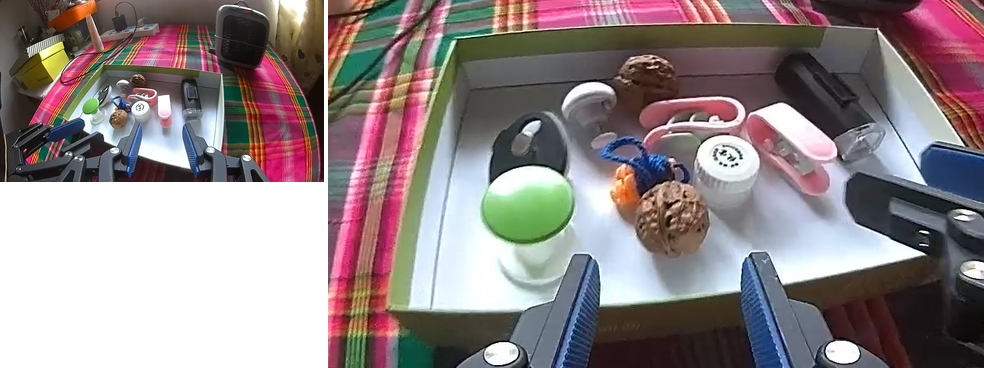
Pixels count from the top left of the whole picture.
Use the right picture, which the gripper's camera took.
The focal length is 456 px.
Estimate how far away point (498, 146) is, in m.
0.193
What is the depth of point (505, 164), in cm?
18.4
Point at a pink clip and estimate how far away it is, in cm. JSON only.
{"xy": [690, 121], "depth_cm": 20.3}
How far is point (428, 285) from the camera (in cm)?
15.0
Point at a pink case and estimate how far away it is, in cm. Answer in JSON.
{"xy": [791, 147], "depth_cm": 19.6}
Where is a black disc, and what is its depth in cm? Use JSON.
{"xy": [529, 145], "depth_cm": 18.3}
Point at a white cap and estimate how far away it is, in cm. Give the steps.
Location: (727, 171)
Edges: (714, 210), (735, 137)
Apparent size = √((735 − 714)² + (210 − 137)²) = 76 px
Real size ≈ 3.3 cm
Depth = focal length × real size ÷ apparent size = 456 × 3.3 ÷ 76 = 19.8 cm
